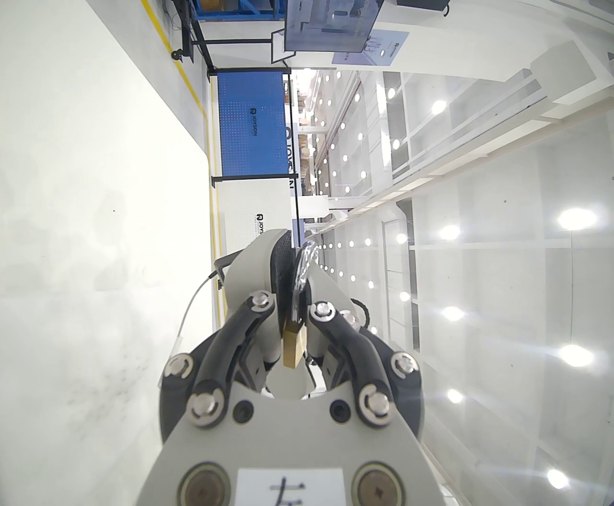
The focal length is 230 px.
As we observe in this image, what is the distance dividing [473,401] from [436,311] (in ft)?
6.92

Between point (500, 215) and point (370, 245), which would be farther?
point (370, 245)

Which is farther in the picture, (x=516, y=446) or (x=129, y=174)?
(x=516, y=446)

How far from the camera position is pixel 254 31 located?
2.51 m

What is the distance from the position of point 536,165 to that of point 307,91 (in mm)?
5927

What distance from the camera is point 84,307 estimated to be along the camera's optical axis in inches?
8.61

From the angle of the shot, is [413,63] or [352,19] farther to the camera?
[413,63]

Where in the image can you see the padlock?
(293, 345)

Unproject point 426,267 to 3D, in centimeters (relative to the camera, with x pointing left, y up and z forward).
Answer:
(-328.0, -35.6, 579.2)

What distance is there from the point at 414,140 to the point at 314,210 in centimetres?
302.9

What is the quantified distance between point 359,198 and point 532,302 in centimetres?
467.6

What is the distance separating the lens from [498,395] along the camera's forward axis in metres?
4.46

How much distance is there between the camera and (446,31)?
2.48 metres

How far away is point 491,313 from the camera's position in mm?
4562

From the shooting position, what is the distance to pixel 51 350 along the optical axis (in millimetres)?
180

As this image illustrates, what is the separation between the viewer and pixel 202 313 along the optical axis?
1.948ft

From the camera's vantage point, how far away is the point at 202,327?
0.59 m

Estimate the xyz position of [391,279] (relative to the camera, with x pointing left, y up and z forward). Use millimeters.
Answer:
(-2782, -758, 6802)
